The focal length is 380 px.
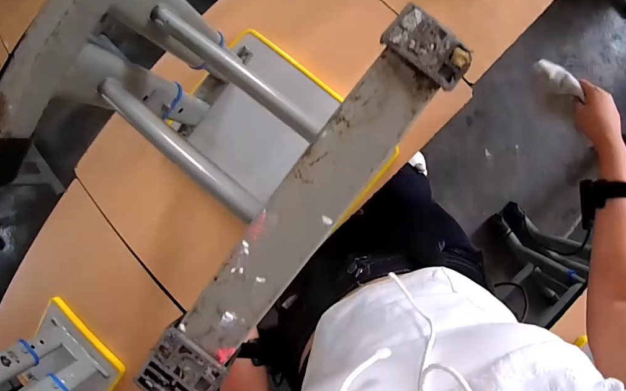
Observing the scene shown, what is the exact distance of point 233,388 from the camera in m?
0.412

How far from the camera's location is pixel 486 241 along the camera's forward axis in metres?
1.253

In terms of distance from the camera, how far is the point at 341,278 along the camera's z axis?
0.462 metres

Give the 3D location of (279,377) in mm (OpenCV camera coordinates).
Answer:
(-51, 263, 507)

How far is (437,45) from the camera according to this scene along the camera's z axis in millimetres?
201

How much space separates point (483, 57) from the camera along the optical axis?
61.3 cm

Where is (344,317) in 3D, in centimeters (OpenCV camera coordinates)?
(3.3, 13.0, 39.1)

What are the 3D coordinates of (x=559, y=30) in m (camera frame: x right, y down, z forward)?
(1.021, -0.690, 1.237)

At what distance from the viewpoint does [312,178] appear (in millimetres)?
218

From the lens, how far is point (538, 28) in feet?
4.045

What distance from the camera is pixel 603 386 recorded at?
0.166 m

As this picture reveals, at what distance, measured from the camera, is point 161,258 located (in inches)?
27.24
